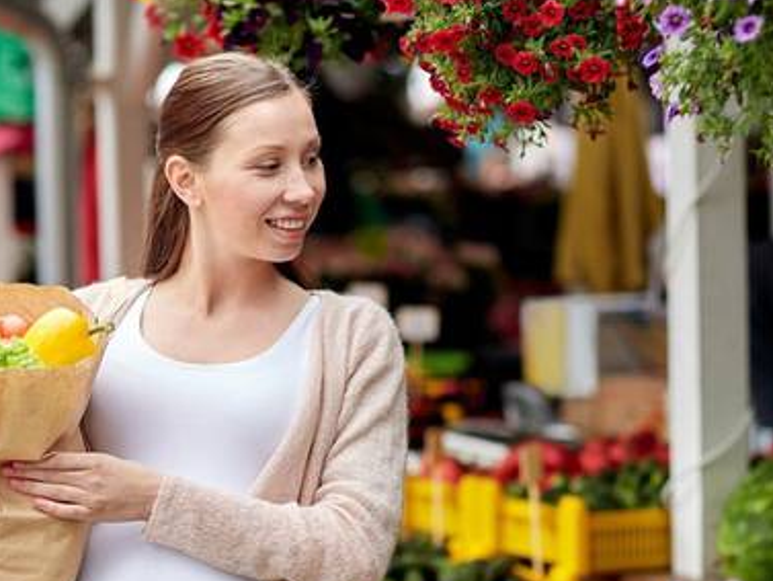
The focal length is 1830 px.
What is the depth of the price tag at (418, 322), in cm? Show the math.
Edge pixels: (396, 323), (441, 323)
Actual span ≈ 15.1 cm
Span in pixels = 441 - 396 = 45 px
Distance = focal length × actual span / span in pixels = 1830 × 15.1 / 45 = 614.1 cm
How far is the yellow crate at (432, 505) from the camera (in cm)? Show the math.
Edge pixels: (433, 478), (433, 540)
Actual span ≈ 16.4 cm
Span in pixels = 540 - 478 = 62 px
Distance = focal length × actual span / span in pixels = 1830 × 16.4 / 62 = 484.1 cm
